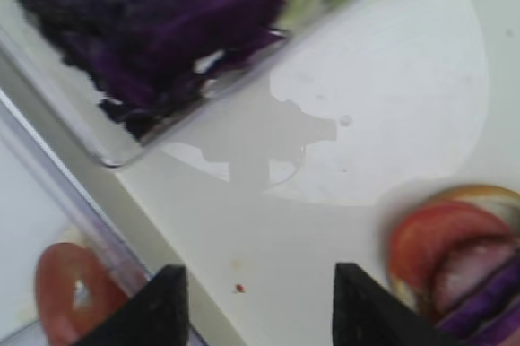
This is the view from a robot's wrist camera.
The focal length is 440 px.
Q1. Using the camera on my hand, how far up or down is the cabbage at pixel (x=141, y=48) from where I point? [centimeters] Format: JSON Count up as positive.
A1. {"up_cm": 6.0}

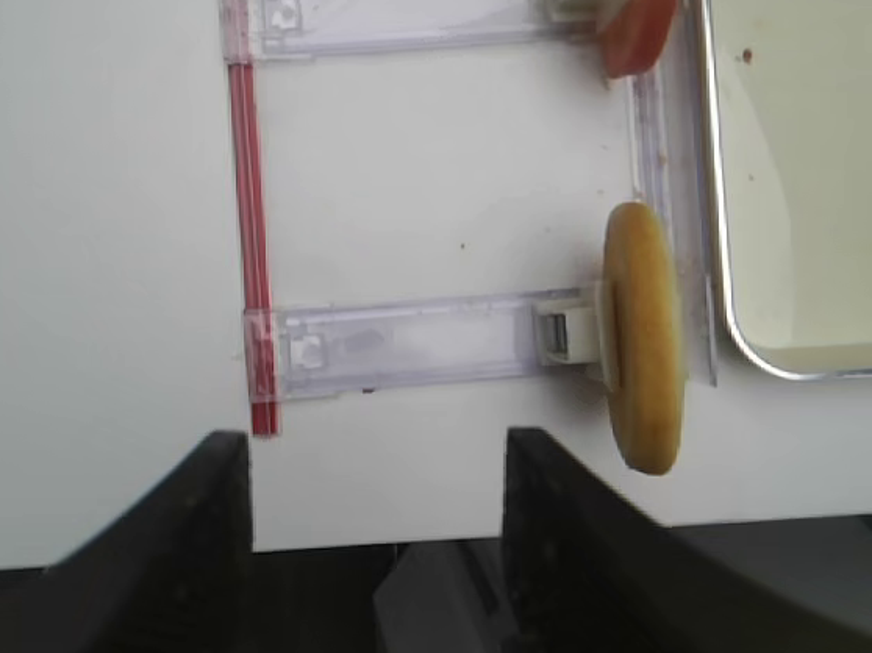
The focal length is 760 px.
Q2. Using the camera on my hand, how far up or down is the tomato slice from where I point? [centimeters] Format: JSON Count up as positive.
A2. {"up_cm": 5.9}

